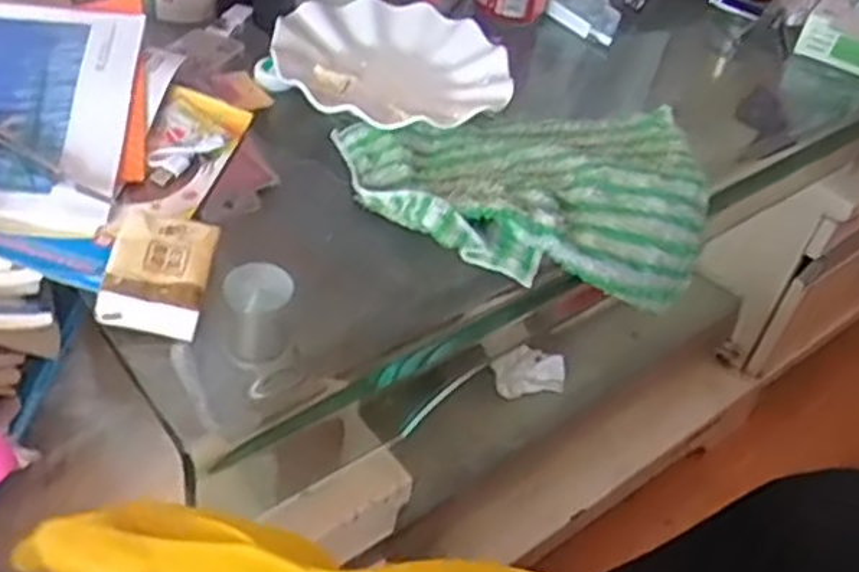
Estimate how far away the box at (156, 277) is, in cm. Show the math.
Edges: (171, 218), (143, 333)
Actual size ≈ 6.6 cm
Apparent size = sqrt((171 - 143)^2 + (333 - 218)^2) = 118 px
Focal length ≈ 890 px
Depth = focal length * actual size / apparent size = 890 * 6.6 / 118 = 49.8 cm
